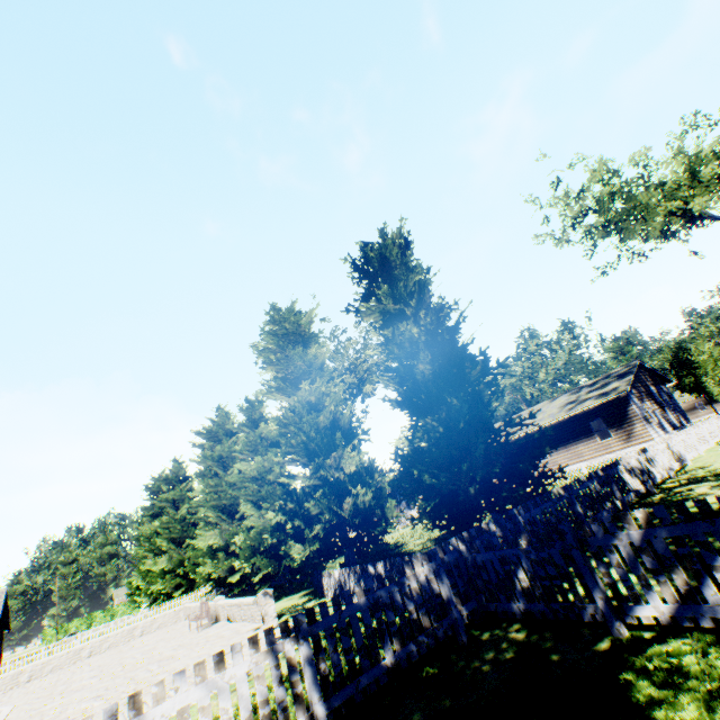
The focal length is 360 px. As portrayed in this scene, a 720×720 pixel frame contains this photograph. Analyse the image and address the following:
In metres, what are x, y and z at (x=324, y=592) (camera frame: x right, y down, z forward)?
(-1.41, 9.27, 14.36)

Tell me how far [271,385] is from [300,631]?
14299 mm

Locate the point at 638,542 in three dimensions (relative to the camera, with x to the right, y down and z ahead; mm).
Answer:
(3408, 2238, 4406)

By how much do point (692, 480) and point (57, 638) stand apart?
9982 centimetres

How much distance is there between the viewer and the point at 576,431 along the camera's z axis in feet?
88.4

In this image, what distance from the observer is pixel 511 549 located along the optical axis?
5.92m

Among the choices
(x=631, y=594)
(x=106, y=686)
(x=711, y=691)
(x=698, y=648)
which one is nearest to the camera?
(x=711, y=691)

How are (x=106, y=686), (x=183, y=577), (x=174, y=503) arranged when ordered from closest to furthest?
(x=106, y=686) → (x=183, y=577) → (x=174, y=503)

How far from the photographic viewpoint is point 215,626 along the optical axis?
52.9 ft

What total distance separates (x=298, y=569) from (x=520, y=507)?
46.5ft

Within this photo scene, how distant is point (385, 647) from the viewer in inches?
205

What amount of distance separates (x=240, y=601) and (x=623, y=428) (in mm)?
25486

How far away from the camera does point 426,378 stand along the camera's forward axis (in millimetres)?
11641

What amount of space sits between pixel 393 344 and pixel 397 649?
8.34 m

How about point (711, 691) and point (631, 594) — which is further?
point (631, 594)

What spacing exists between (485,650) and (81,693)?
47.0 ft

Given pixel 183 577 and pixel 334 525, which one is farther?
pixel 183 577

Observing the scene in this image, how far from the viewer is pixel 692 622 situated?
4.04 meters

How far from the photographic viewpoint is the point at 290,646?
4.56 metres

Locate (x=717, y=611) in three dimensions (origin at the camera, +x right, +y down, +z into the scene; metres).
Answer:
(3.80, 2.67, 3.83)

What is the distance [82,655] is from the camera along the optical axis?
20.0m

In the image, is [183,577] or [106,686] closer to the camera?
[106,686]

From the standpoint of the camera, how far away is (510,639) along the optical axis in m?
5.51
